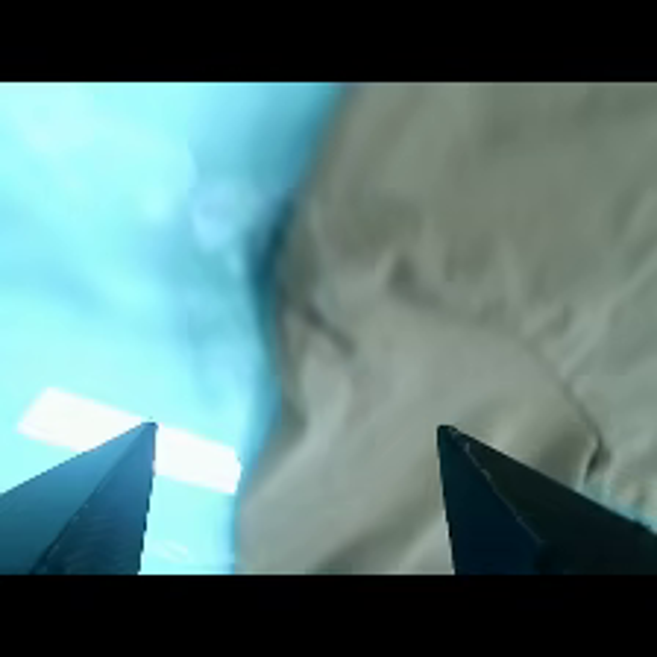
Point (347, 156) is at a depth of 19.1 centimetres.
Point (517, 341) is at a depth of 26.7 centimetres.
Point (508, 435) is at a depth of 30.5 centimetres.
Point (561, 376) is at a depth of 29.3 centimetres.
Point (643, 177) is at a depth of 24.6 centimetres.
